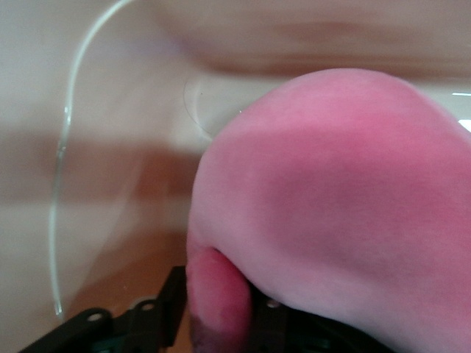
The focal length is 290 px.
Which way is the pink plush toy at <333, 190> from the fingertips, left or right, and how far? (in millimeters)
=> Maybe 44 millimeters to the right.
